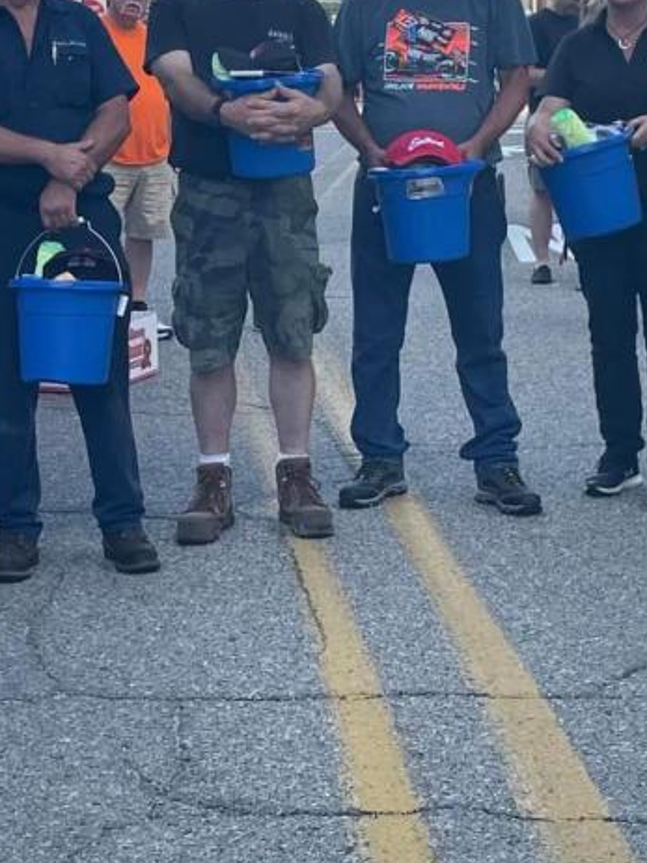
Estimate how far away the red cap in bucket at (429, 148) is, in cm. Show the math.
Opposite edges: (384, 152), (461, 149)
Real span ~ 25.2 cm
Apparent span = sqrt((461 - 384)**2 + (152 - 149)**2) = 77 px
Focal length ~ 2200 px
Depth = focal length * real span / apparent span = 2200 * 25.2 / 77 = 720.0 cm
